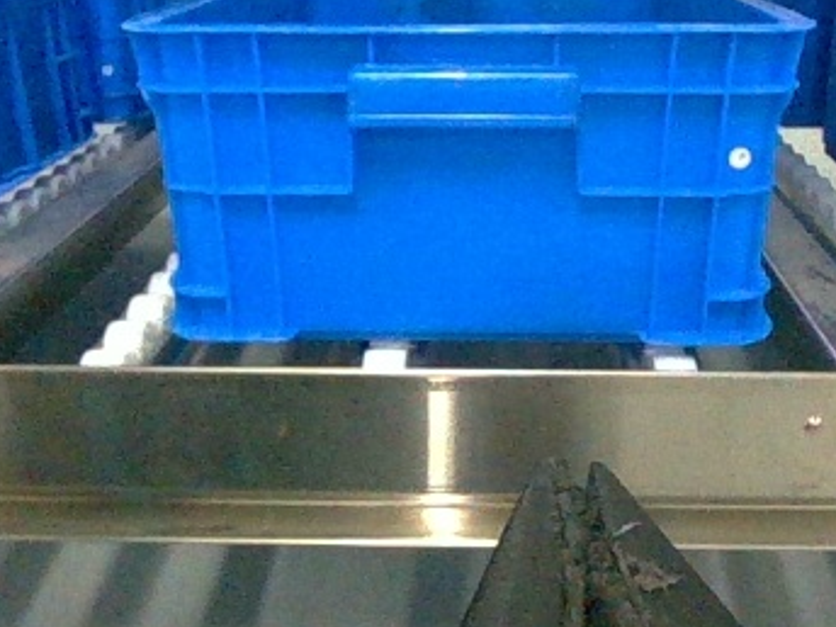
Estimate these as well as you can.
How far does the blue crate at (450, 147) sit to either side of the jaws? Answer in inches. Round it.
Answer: To line the gripper up with the blue crate at (450, 147), it needs to move 1 in to the left.
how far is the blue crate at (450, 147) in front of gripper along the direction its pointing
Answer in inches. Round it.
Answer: Projected onto the approach axis, the distance from the fingertips to the blue crate at (450, 147) comes to 14 in.
